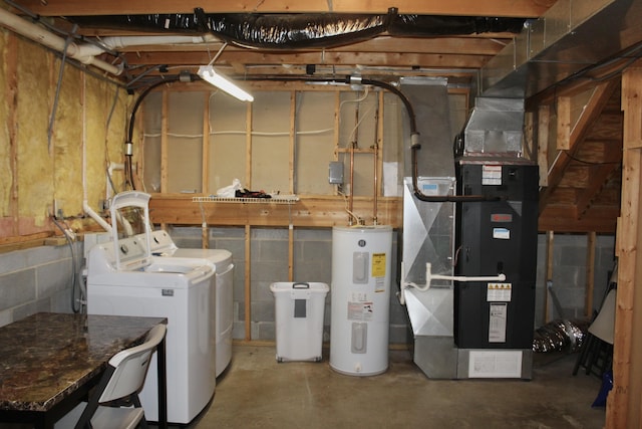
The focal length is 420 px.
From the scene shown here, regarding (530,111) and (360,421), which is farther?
(530,111)

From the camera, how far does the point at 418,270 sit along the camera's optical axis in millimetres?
3584

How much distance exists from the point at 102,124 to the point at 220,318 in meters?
2.04

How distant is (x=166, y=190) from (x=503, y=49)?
3284mm

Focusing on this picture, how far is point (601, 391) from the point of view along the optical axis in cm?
314

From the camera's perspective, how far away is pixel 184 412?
104 inches

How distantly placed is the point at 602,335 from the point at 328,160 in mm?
2834

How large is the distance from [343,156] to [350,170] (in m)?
0.17

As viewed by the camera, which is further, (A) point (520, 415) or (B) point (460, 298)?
(B) point (460, 298)

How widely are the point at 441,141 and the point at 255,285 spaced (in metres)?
2.29

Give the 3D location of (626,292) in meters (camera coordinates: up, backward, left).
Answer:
(-0.49, -2.59, -1.89)

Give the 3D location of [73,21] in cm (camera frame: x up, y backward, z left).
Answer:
(136, -295, 175)

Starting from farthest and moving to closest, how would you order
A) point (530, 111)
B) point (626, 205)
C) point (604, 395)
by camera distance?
1. point (530, 111)
2. point (604, 395)
3. point (626, 205)

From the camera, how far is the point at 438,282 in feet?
11.7

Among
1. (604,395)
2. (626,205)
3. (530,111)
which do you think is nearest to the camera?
(626,205)

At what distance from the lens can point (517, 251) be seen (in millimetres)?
3588

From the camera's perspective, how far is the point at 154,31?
2928mm

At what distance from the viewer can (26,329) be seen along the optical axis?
6.79 ft

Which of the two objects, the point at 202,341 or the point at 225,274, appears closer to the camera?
the point at 202,341

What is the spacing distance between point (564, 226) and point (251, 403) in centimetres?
355

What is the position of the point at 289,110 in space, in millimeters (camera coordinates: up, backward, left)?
(1048, -4191, 318)

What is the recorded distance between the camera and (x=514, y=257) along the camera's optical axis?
3588 millimetres

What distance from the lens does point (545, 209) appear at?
14.3 feet
